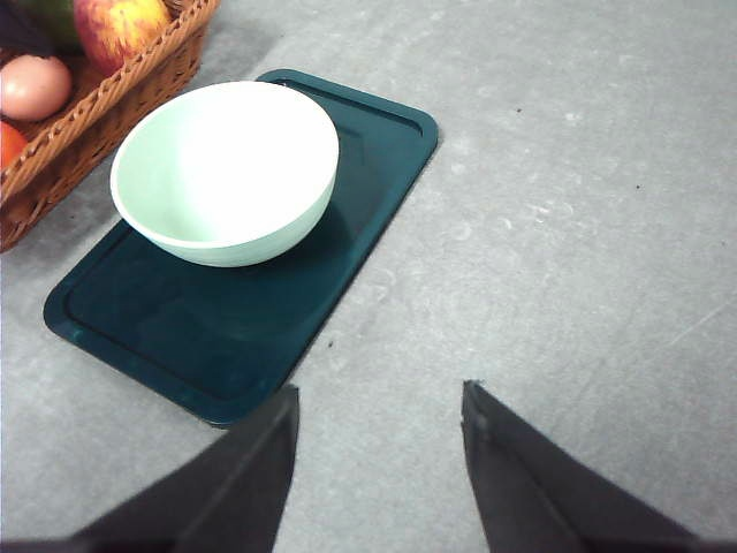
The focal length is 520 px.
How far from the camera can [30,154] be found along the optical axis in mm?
312

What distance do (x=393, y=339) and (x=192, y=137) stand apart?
0.622ft

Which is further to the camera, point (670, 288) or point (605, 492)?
point (670, 288)

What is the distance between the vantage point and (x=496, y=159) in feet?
1.26

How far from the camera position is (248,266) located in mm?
338

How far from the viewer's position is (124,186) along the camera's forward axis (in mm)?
305

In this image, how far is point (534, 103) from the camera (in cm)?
41.3

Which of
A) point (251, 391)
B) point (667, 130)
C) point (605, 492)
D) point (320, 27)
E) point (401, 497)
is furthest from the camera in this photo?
point (320, 27)

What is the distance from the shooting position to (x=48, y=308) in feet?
1.06

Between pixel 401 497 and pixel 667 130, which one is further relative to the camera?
pixel 667 130

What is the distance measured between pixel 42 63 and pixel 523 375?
1.338ft

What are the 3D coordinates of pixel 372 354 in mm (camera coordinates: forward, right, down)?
(306, -3, 47)

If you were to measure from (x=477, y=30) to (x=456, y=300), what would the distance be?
0.28 metres

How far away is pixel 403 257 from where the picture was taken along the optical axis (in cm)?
34.2

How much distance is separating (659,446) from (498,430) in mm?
223

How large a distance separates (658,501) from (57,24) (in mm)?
524

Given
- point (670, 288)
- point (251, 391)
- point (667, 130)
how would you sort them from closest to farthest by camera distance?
point (251, 391) → point (670, 288) → point (667, 130)

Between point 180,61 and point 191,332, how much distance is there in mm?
230

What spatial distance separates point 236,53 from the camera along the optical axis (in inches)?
18.17

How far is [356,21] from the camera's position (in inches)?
18.87

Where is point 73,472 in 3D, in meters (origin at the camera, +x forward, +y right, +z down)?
(0.277, -0.162, 0.105)

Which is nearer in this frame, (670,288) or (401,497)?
(401,497)

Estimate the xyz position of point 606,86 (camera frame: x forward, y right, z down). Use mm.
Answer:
(419, 182, -150)
